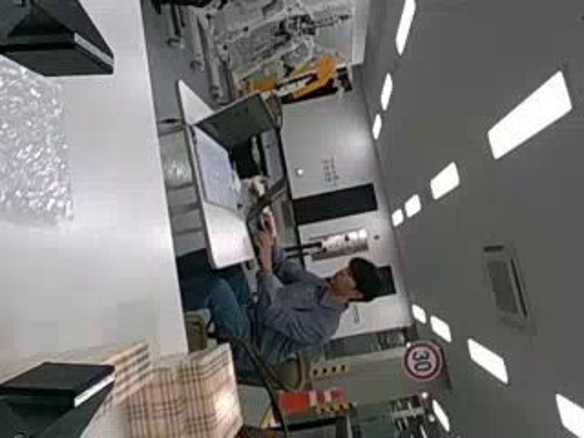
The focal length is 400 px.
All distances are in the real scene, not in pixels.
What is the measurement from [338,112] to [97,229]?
7.561 meters

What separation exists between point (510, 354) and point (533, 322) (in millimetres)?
815

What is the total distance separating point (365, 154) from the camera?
7599 millimetres

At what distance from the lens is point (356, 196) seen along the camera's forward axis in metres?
7.636

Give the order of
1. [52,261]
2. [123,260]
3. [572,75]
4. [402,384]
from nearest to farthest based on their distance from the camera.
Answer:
[52,261], [123,260], [572,75], [402,384]

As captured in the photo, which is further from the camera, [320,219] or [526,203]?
[320,219]

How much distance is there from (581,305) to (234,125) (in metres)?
2.742

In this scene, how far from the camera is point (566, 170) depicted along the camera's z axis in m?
2.583

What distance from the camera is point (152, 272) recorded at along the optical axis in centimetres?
55.4

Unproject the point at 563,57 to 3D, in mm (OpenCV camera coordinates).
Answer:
(1712, -1022, 2421)

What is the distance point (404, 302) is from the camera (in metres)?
7.810

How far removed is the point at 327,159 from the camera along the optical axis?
7.647m

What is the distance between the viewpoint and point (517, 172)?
3205 mm

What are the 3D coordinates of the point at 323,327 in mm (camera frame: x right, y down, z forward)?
(149, 504, 1834)

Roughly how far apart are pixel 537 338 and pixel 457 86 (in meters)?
2.584

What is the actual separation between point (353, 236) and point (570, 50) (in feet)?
18.001

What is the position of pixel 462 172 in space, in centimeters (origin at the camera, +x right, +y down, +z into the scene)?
(191.0, -52.2, 436.3)

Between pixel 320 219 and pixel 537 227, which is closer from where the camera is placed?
pixel 537 227

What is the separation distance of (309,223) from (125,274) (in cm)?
721.6

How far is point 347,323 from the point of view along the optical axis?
790.8cm

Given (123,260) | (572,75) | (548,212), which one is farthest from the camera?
(548,212)

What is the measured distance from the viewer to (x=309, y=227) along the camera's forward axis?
7679 mm

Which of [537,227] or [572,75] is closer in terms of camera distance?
[572,75]
